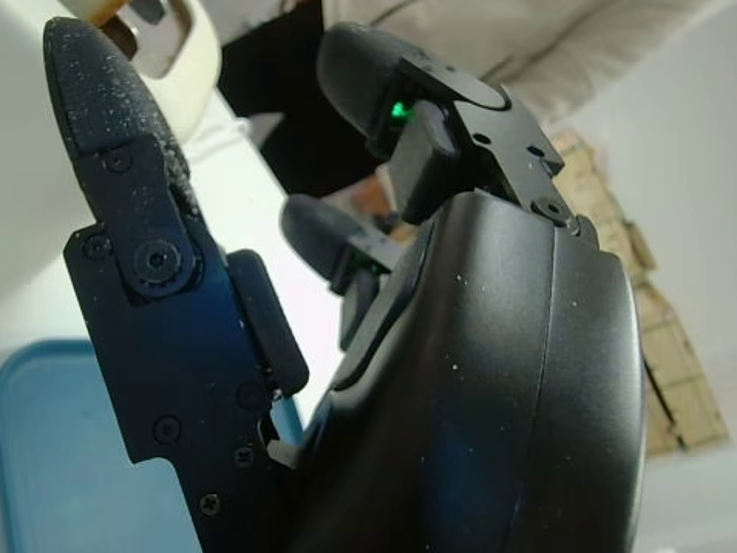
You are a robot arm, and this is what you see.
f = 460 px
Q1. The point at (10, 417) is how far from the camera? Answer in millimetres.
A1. ~187 millimetres

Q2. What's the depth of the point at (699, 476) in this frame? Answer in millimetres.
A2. ~3486 millimetres

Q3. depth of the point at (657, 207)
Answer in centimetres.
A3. ~383.1 centimetres

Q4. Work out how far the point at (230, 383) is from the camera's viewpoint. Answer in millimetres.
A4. ~69 millimetres

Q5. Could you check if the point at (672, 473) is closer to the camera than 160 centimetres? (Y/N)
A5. N

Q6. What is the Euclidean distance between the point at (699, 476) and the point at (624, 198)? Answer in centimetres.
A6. ~209.0 centimetres

